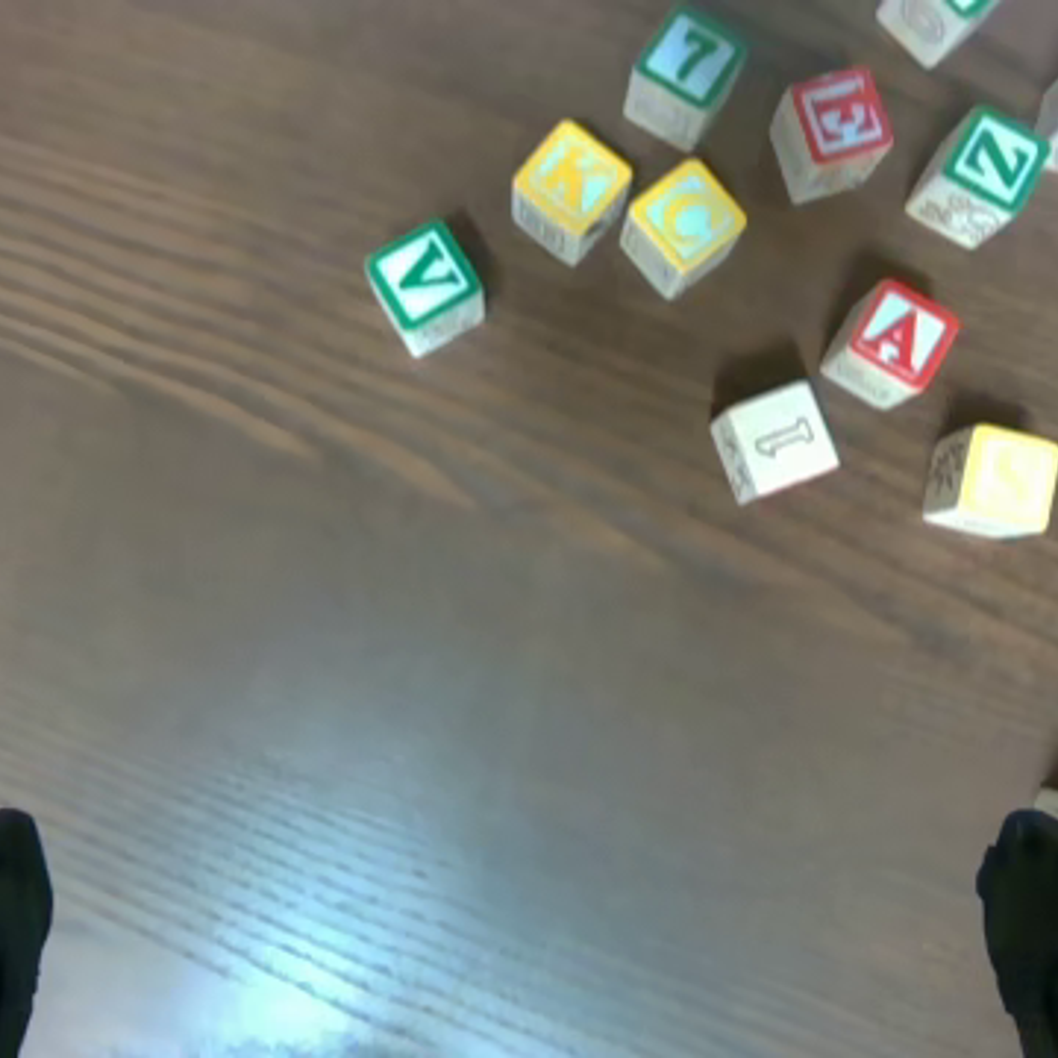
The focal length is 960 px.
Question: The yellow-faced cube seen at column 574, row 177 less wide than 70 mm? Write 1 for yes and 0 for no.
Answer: 1

